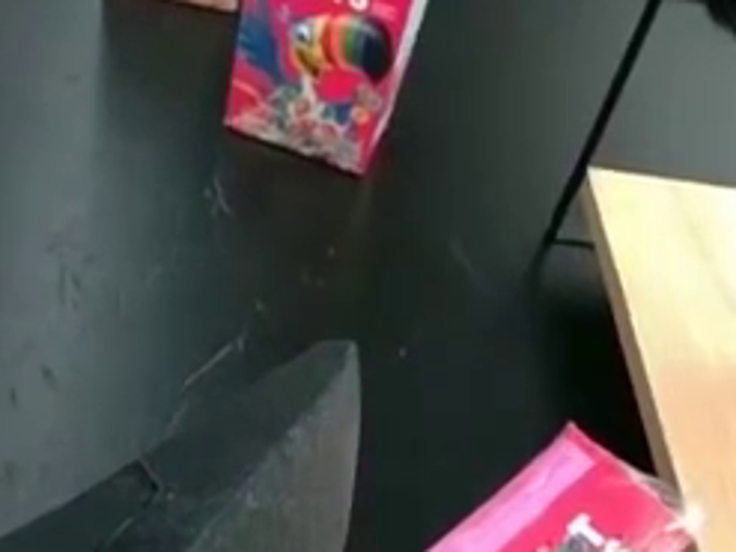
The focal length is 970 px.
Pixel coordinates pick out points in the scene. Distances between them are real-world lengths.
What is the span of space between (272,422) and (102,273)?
340mm

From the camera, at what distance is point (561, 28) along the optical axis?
62.6 cm

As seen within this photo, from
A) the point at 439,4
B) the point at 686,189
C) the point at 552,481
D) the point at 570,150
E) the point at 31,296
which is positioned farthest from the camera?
the point at 439,4

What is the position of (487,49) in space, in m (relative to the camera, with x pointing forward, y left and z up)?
(0.589, -0.074, 0.140)

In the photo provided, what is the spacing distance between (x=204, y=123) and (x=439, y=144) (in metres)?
0.120

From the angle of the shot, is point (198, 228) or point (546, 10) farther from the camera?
point (546, 10)

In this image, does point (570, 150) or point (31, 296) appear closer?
point (31, 296)

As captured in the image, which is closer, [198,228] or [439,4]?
[198,228]

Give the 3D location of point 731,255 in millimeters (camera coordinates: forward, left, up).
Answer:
(431, -168, 9)

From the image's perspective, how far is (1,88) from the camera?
47.3 cm

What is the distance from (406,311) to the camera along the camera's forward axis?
0.429 meters

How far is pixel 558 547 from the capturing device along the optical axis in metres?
0.220

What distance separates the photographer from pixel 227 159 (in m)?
0.472

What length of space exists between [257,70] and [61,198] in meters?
0.103

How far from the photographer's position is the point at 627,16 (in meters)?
0.661

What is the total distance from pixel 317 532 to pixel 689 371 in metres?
0.313

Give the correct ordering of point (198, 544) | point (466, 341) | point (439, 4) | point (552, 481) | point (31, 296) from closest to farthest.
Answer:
point (198, 544) < point (552, 481) < point (31, 296) < point (466, 341) < point (439, 4)

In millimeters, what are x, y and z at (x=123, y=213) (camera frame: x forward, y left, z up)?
(435, 102, 27)

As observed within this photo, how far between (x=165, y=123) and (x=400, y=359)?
0.169m

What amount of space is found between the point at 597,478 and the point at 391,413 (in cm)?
16.2

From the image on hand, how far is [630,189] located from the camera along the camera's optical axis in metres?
0.450

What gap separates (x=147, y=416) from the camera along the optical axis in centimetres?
36.9

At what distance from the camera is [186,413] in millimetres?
374
